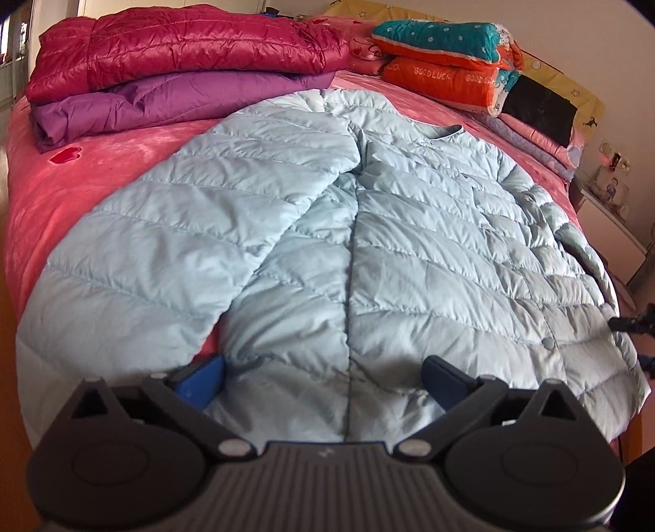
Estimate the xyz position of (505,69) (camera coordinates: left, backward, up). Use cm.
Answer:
(-82.7, -98.1, 102.7)

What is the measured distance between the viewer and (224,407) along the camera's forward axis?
0.376 ft

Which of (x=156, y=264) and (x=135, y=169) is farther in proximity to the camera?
(x=135, y=169)

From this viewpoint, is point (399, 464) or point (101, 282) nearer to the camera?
point (399, 464)

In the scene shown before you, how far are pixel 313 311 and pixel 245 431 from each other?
62 mm

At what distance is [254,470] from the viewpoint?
53 mm

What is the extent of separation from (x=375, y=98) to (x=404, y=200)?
234 millimetres

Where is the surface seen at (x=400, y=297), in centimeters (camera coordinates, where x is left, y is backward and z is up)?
(-3.8, -16.0, -0.4)

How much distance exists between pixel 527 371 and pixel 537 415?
0.356 feet

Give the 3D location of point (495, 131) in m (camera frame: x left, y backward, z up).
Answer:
(-0.757, -1.112, 0.719)

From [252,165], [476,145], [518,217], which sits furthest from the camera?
[476,145]

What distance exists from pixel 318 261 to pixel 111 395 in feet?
0.395

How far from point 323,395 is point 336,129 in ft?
0.829

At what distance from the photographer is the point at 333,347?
131mm

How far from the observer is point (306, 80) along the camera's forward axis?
0.422m

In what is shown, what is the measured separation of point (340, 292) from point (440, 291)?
0.060 meters

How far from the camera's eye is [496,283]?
0.640ft

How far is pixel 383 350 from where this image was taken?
0.440 feet

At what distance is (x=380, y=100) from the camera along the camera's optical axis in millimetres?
367

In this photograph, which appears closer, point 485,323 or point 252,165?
point 485,323

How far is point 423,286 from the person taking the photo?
6.62 inches

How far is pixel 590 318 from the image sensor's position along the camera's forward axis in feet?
0.677

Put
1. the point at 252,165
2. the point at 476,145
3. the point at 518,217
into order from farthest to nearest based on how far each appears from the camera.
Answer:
the point at 476,145 > the point at 518,217 > the point at 252,165
